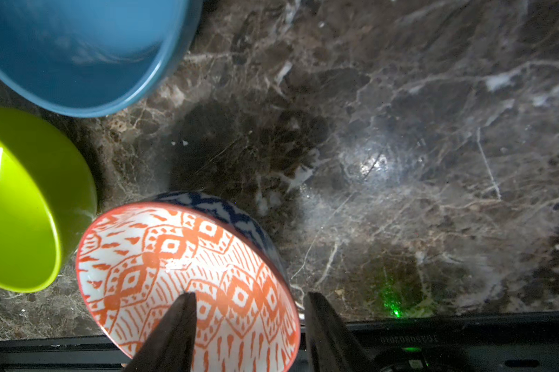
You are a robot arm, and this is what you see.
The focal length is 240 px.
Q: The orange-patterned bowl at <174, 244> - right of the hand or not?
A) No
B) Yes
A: A
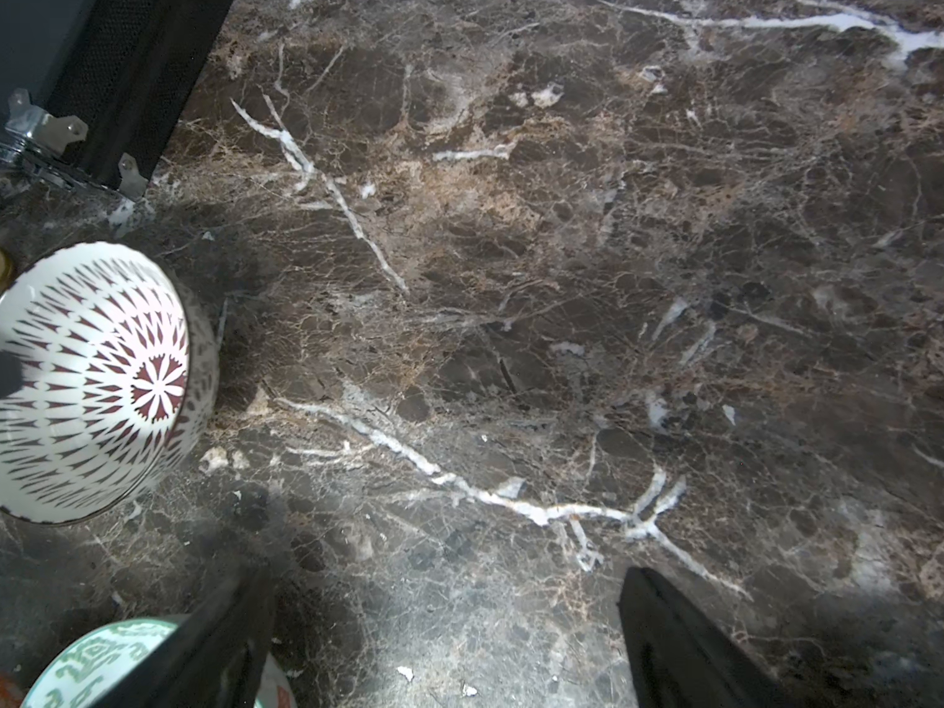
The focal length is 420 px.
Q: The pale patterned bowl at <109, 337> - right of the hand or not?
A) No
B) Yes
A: A
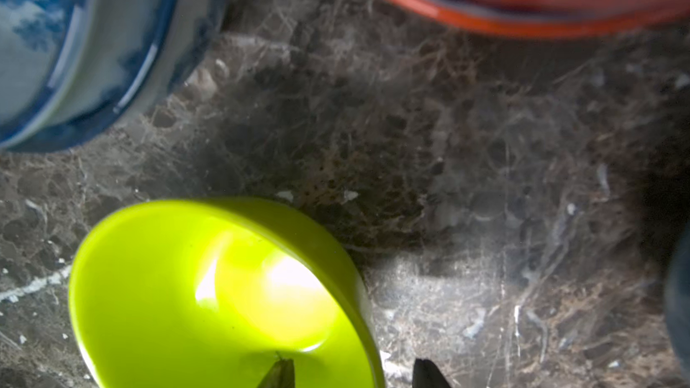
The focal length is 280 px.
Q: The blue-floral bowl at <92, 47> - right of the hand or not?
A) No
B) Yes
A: A
